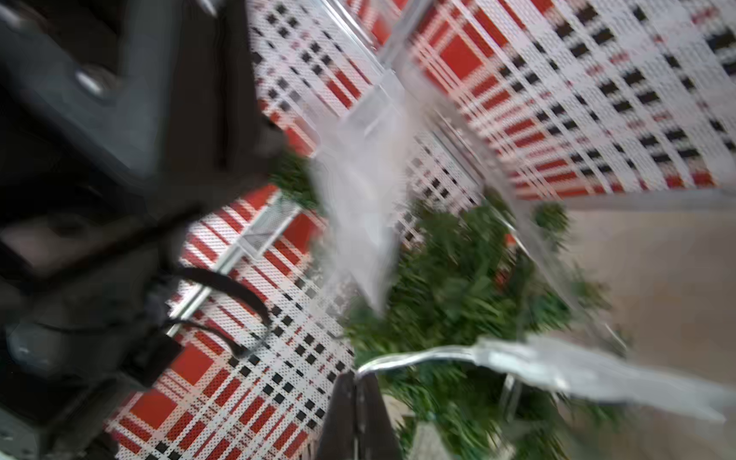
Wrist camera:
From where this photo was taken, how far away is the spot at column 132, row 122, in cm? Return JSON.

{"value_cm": 6.2}

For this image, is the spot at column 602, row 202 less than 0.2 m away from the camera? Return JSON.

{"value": false}

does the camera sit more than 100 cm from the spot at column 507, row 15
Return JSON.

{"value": false}

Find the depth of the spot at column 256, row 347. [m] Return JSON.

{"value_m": 0.649}

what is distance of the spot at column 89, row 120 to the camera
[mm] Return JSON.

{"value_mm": 63}

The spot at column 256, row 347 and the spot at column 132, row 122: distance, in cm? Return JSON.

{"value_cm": 68.0}

